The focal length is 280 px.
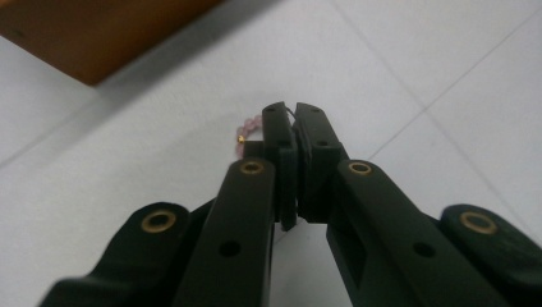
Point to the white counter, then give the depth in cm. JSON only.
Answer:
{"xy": [448, 77], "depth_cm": 12.7}

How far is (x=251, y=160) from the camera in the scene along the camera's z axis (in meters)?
0.084

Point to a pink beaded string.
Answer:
(247, 133)

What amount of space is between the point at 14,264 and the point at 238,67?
0.380 ft

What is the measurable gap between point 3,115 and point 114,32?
0.061 metres

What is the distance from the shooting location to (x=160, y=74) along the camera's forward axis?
11.8cm

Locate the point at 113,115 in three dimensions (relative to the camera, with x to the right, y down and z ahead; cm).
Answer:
(-6.5, -1.6, 11.4)

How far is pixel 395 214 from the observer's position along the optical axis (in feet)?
0.206

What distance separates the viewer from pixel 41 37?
80 mm

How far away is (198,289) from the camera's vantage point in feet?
0.151

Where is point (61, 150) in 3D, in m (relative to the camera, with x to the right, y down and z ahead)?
(-0.084, -0.001, 0.111)

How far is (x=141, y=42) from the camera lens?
0.111 meters

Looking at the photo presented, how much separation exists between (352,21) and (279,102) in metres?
0.052

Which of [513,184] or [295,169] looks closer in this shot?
[295,169]

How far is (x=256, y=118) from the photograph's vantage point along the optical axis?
0.118 m

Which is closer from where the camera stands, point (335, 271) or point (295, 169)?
point (295, 169)

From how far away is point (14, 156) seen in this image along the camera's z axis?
0.358 ft

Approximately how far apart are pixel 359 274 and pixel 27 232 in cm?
12.2

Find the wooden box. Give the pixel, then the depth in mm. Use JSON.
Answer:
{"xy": [96, 32], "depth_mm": 92}

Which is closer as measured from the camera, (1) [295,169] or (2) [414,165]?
(1) [295,169]
